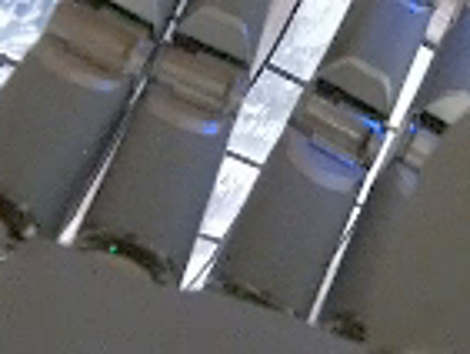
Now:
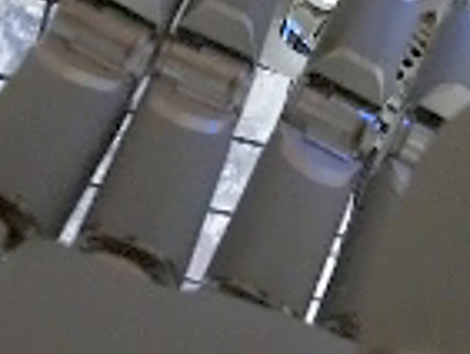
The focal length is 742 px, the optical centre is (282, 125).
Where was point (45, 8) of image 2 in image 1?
out of view
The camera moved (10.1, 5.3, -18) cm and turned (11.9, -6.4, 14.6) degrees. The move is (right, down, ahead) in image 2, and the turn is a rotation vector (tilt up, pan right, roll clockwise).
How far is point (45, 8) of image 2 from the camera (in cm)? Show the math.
In image 1: out of view, so can't triangulate
Depth ≈ 58.6 cm
